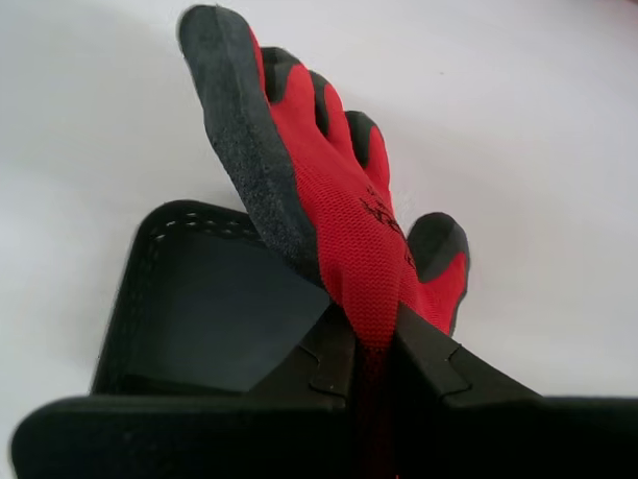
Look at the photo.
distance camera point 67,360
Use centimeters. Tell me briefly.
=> Estimated at 26.4 centimetres.
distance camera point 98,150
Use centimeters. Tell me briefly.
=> Estimated at 29.3 centimetres.
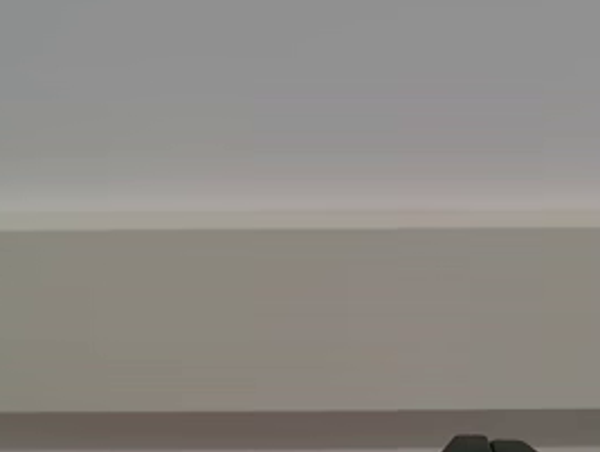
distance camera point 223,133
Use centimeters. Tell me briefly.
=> Estimated at 34.9 centimetres.
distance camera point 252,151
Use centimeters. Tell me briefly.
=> Estimated at 34.9 centimetres.
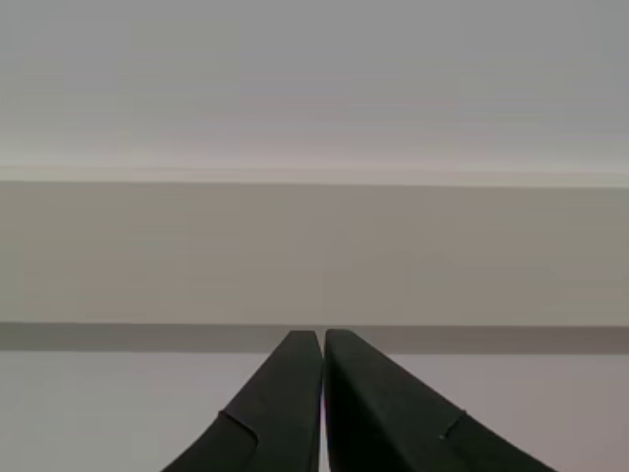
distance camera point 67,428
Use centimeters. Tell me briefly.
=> Estimated at 54.0 centimetres.
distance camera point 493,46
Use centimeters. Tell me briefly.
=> Estimated at 46.8 centimetres.
